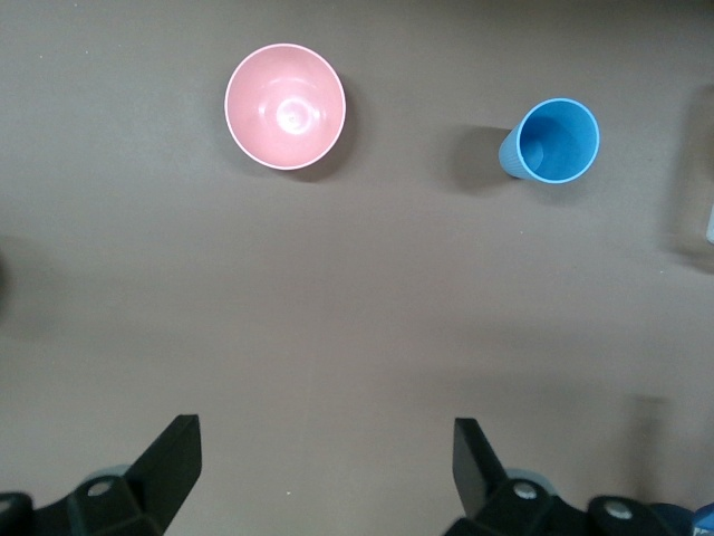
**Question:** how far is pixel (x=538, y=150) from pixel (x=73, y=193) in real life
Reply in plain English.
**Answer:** I'd say 59.1 centimetres.

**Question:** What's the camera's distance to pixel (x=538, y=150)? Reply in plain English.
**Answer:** That's 53.1 centimetres.

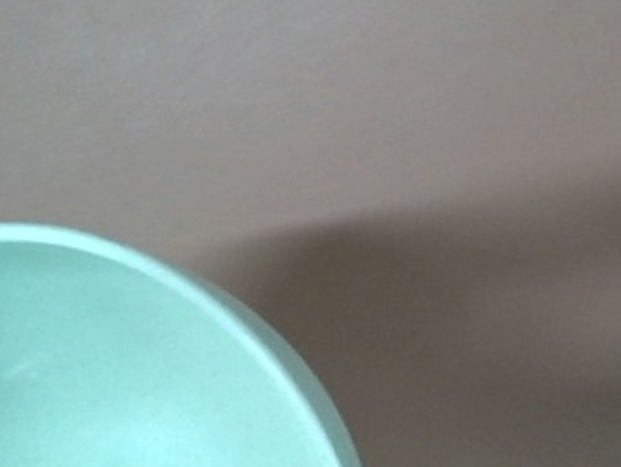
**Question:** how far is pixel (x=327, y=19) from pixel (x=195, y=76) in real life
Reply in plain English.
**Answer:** I'd say 4.6 centimetres.

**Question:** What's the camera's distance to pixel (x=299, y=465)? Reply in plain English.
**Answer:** That's 18.4 centimetres.

